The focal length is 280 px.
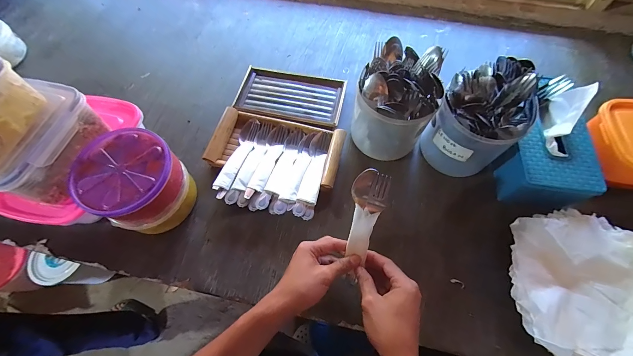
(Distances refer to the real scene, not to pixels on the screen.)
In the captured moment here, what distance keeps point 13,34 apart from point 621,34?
1501 mm

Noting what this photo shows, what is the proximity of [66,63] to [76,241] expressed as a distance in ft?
1.341

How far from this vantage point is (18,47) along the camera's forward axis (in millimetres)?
670

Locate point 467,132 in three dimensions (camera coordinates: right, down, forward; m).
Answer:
(0.229, -0.069, 0.417)

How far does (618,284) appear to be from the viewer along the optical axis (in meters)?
0.410

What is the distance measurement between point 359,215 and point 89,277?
1.459 meters

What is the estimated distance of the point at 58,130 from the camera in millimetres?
408

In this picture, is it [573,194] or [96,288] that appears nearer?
[573,194]

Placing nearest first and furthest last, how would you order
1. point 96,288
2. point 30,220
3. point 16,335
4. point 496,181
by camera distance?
point 30,220 → point 496,181 → point 16,335 → point 96,288

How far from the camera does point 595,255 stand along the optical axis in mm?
417

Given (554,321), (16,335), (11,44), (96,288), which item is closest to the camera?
(554,321)

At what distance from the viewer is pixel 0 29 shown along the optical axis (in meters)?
0.645

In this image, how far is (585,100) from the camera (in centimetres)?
45.3

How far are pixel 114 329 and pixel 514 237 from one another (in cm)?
137.2

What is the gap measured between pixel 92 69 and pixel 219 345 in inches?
25.91

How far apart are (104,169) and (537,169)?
67.4cm

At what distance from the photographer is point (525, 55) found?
2.221 feet

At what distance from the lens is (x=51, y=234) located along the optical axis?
0.485 meters

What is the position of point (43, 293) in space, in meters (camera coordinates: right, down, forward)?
(-1.385, 0.588, 1.398)

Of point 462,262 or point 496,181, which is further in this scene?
point 496,181

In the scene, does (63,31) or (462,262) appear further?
(63,31)

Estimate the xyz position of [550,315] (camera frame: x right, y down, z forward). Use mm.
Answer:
(322, 190, 378)

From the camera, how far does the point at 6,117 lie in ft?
1.200
